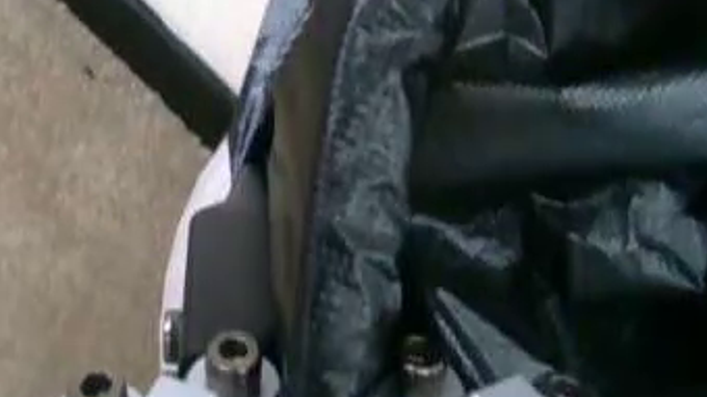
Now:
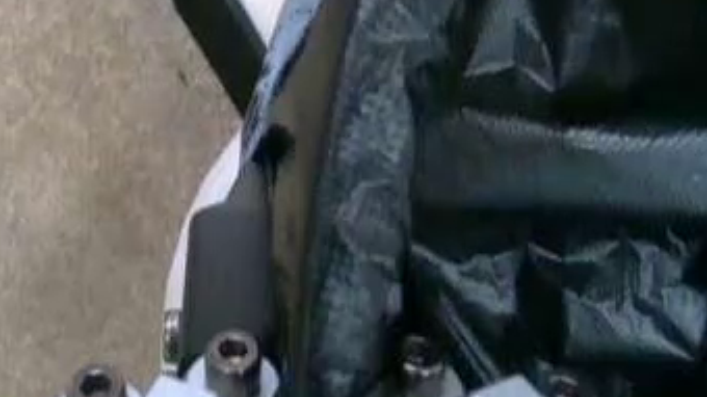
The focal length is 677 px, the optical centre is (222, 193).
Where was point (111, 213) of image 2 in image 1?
[44, 214]
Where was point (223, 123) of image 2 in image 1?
[135, 102]
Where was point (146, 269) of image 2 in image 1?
[86, 255]
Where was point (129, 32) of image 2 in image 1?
[31, 46]
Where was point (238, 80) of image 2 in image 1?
[144, 59]
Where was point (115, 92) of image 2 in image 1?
[27, 105]
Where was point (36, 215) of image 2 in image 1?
out of view
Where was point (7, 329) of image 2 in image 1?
out of view
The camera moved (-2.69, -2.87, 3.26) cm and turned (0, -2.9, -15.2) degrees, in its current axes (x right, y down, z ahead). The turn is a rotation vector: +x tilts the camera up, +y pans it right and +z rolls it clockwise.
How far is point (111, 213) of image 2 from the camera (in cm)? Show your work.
Match in image 1: (44, 214)
Lens distortion: small
With the camera's turn undone = (44, 214) rotated by (0, 2.9, 15.2) degrees = (81, 171)
Shift in y = 171 - 213 = -42 px
Pixels from centre = 171 - 193 = -22 px
Depth = (focal length * move down - pixels from centre * move ahead) / shift = (677 * (-2.87) - (-22) * 3.26) / (-42) = (-1942.99 - (-71.72)) / (-42) = -1871.27 / (-42) = 44.6 cm
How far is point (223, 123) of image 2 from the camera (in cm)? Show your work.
Match in image 1: (135, 102)
Lens distortion: small, but non-square pixels can throw off triangulation
Estimated depth ~ 53.5 cm
